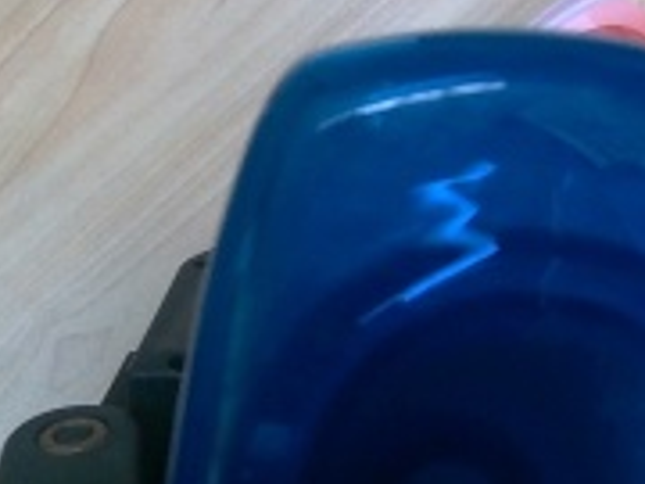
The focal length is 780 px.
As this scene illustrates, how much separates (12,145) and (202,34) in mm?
61

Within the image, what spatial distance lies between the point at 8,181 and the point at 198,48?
6.4cm

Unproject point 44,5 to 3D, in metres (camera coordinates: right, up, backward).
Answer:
(-0.079, 0.067, -0.226)

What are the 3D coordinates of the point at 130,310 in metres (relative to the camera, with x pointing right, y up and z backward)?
(-0.050, -0.018, -0.203)

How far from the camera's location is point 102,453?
71mm

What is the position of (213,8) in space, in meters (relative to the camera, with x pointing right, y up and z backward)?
(-0.031, 0.066, -0.225)

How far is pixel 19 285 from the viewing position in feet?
0.67

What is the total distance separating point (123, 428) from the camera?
0.246 ft

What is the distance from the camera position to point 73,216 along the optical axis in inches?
8.25

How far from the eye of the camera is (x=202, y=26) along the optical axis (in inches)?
8.79

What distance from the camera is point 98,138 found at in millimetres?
215

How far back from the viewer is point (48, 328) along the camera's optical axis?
0.662 feet

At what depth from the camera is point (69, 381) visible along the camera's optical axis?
0.20 metres

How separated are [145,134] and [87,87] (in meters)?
0.02

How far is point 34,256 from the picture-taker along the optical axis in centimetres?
20.7
